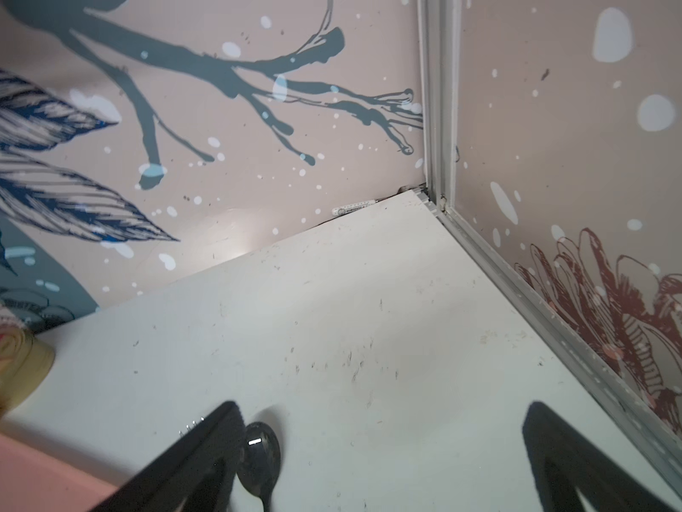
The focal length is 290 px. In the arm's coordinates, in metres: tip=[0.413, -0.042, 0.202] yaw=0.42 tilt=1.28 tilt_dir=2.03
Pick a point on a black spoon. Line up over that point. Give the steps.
Black spoon: pixel (260, 447)
Where the gripper would land: (411, 511)
Error right in the image ≈ -0.133 m
Error up in the image ≈ 0.040 m
Image right, in the arm's axes = (cos(yaw), sin(yaw)) = (cos(0.42), sin(0.42)) = (0.913, 0.408)
Image up, in the arm's axes = (-sin(yaw), cos(yaw)) = (-0.408, 0.913)
Move = error right * image right + error up * image up = -0.133 * (0.913, 0.408) + 0.040 * (-0.408, 0.913) = (-0.138, -0.018) m
New position = tip + move = (0.413, -0.042) + (-0.138, -0.018) = (0.275, -0.060) m
Length of the move = sqrt((-0.138)^2 + (-0.018)^2) = 0.139 m
Already lined up (within 0.02 m)? 0.139 >= 0.02, so no
